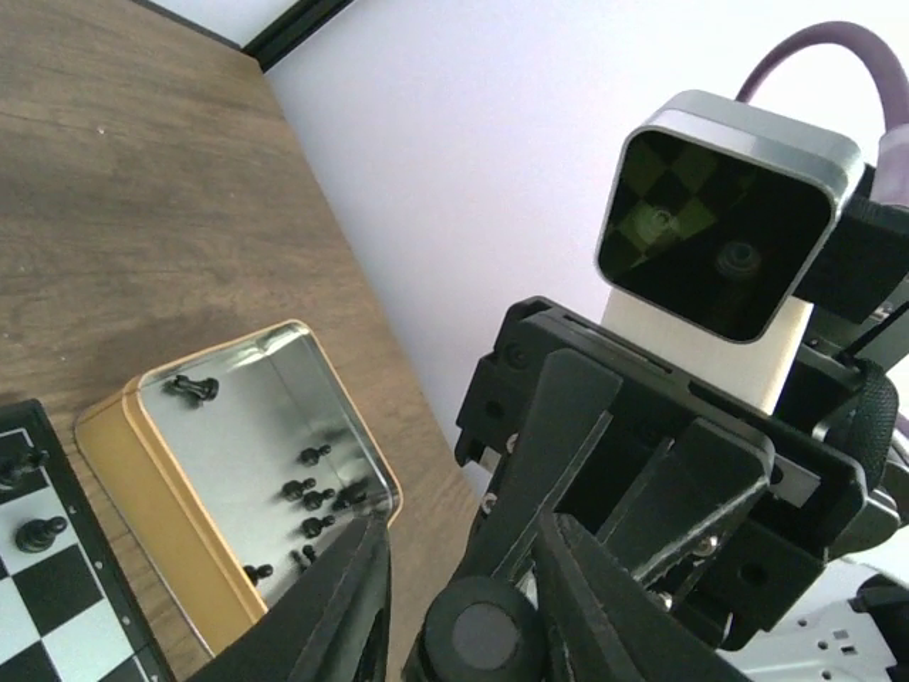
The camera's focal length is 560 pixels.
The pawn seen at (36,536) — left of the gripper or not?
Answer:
Yes
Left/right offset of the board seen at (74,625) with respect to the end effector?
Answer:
Left by 7 in
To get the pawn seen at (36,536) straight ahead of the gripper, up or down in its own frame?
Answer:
Down
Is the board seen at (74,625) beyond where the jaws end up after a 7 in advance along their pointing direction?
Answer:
No
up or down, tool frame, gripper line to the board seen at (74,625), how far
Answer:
Down by 6 in
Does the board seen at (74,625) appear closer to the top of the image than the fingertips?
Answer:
No
